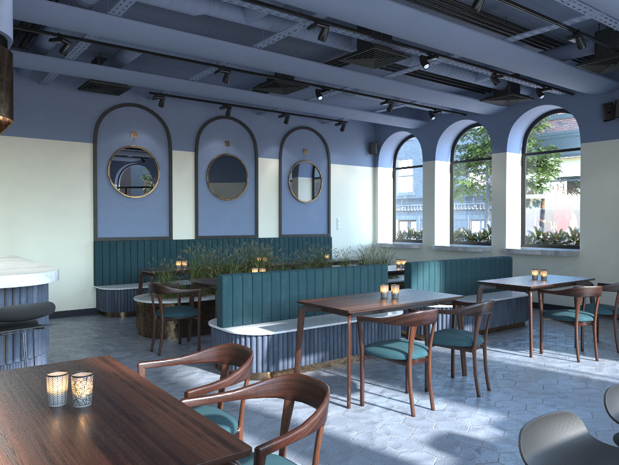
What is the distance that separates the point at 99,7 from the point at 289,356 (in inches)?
176

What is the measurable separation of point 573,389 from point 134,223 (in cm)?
680

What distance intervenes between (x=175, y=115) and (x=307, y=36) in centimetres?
378

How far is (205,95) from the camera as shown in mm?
8222

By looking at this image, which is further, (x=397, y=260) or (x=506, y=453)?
(x=397, y=260)

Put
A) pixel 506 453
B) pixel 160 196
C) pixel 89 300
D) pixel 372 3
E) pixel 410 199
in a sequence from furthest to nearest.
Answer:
pixel 410 199
pixel 160 196
pixel 89 300
pixel 372 3
pixel 506 453

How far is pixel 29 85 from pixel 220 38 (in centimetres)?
301

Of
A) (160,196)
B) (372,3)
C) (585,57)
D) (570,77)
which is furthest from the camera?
(160,196)

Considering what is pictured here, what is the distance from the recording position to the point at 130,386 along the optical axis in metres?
2.25

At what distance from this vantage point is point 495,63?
21.5 feet

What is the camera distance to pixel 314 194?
1104cm

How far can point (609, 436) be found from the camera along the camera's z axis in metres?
3.62

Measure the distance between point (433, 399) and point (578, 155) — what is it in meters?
6.48

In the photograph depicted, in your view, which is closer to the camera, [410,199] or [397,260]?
[397,260]

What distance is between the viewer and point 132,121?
877cm

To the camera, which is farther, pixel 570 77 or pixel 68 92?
pixel 68 92

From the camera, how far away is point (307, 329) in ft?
16.8

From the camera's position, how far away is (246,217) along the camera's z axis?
10.1m

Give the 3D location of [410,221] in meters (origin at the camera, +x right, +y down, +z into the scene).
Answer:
(2.25, -0.25, 11.90)

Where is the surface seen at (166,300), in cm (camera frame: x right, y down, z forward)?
(-178, 85, 667)

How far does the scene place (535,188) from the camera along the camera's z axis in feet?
31.3

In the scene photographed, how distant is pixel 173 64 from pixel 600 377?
23.3 ft

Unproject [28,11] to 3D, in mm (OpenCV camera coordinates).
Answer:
(-2606, -2046, 4965)
